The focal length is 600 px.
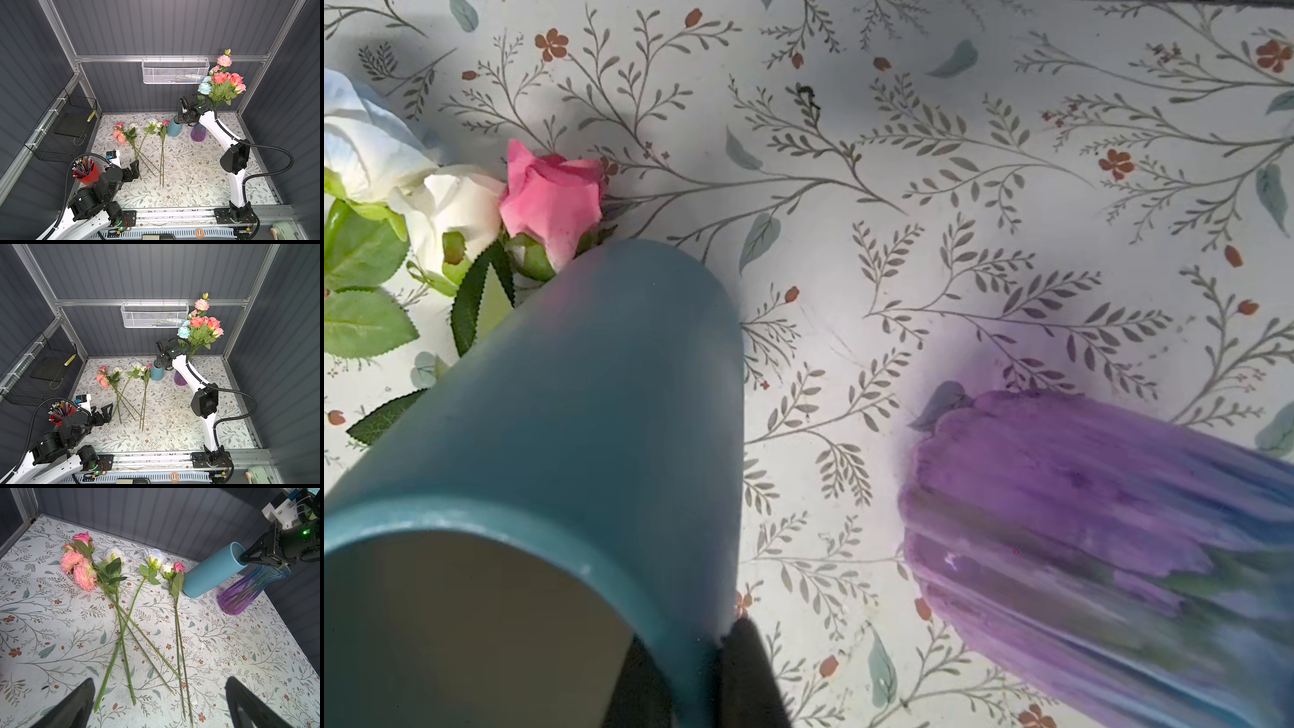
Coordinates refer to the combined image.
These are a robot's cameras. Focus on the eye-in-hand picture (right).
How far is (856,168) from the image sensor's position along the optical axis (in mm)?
311

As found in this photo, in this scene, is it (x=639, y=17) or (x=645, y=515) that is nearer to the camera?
(x=645, y=515)

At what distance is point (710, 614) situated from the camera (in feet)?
0.30

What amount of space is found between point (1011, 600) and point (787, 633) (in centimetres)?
12.0

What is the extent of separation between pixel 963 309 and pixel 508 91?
0.865 feet

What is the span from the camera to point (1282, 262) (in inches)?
12.93

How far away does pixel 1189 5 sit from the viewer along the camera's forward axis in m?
0.33

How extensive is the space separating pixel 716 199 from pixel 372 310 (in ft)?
0.62

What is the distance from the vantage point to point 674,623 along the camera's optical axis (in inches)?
3.15

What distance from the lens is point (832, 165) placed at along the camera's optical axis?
1.018 ft

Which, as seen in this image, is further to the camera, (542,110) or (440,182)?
(542,110)

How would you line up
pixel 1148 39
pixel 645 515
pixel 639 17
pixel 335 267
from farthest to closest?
pixel 1148 39
pixel 639 17
pixel 335 267
pixel 645 515

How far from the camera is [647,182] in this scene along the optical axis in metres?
0.30

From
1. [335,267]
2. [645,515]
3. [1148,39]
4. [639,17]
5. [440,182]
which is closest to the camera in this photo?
[645,515]

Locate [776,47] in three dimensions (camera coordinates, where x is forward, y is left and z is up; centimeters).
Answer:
(31.1, 1.9, 16.0)

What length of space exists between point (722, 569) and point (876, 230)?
0.768 ft

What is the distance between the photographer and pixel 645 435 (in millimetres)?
103

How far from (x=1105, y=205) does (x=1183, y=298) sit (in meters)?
0.05

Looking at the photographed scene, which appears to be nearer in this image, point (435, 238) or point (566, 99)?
point (435, 238)

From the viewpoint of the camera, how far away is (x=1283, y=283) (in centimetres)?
32.8

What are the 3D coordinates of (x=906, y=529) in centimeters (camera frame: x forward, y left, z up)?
(30.2, -4.1, -7.2)

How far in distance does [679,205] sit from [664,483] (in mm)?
230

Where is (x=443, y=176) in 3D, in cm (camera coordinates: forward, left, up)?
(24.7, 17.1, 8.1)
